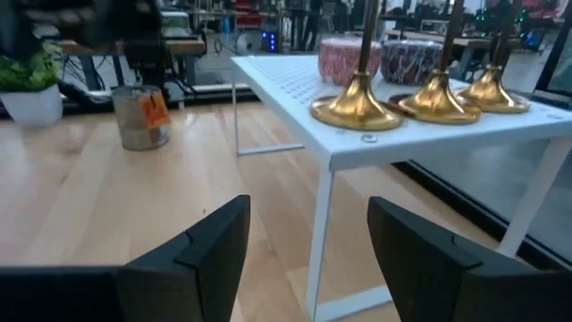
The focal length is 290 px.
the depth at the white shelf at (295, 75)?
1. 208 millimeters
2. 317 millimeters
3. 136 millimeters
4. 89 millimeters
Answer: 2
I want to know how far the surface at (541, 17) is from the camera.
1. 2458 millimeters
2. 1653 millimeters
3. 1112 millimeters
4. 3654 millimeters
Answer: 4
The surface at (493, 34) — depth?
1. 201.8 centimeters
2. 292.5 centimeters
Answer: 2
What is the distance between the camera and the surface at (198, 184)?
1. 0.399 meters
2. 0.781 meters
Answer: 1
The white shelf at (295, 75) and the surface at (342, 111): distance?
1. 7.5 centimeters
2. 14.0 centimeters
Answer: 2
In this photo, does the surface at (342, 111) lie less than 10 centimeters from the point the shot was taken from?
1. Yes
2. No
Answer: 2
